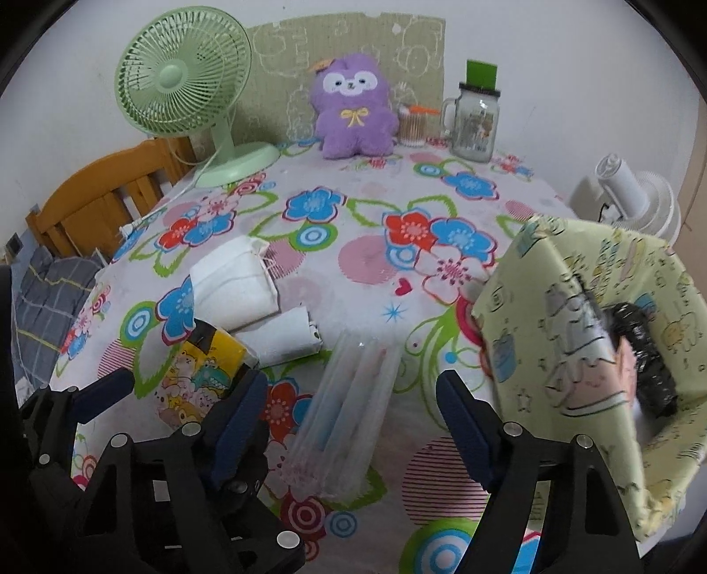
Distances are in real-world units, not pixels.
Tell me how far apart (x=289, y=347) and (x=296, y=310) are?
29 millimetres

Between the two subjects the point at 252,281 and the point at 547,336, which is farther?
the point at 252,281

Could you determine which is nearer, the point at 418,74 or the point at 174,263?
the point at 174,263

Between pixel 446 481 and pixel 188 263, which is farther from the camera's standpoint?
pixel 188 263

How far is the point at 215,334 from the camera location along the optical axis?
15.4cm

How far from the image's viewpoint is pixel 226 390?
0.141 metres

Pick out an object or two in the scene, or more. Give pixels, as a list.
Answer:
- pale green fabric bin [588, 353]
- clear plastic packet [349, 411]

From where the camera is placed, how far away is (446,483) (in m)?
0.124

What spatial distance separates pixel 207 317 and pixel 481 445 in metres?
0.193

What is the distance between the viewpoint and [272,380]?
173 mm

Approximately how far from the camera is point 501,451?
0.208ft

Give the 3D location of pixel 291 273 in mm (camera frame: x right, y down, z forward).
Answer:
(-53, -25, 236)

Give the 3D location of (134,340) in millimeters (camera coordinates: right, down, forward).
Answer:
(-208, 36, 198)

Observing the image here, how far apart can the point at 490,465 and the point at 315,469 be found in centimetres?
10.8

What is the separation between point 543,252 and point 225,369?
0.178 m

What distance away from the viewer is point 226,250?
0.726 ft

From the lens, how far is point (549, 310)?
0.316ft

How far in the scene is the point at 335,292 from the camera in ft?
0.722
